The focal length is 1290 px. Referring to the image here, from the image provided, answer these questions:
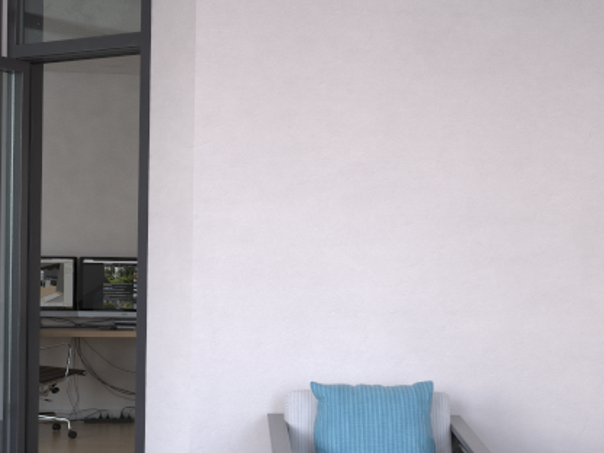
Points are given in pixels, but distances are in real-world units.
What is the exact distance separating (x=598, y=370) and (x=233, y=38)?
2.10 meters

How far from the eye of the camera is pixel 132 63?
30.6 feet

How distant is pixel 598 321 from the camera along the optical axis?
5.50m

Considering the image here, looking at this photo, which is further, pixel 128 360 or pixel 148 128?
pixel 128 360

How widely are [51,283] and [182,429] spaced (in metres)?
4.76

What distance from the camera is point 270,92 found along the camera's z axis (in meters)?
5.31

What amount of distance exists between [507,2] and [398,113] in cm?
67

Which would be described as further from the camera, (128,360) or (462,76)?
(128,360)

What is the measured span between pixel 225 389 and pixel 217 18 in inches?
59.9

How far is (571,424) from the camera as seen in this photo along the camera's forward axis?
18.0 ft

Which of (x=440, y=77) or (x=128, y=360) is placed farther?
(x=128, y=360)

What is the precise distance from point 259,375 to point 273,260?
476 millimetres

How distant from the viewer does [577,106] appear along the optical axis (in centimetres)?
549

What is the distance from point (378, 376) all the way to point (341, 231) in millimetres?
626

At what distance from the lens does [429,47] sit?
5403 mm

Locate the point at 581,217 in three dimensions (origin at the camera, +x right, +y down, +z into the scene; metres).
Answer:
(1.19, -0.04, 5.49)

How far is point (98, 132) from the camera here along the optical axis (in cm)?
998

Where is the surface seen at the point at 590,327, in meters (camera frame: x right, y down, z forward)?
(1.23, 0.43, 5.50)

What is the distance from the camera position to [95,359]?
9.97m

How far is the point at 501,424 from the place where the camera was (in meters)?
5.44

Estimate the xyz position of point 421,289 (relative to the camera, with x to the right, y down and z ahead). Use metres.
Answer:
(0.50, 0.27, 5.39)
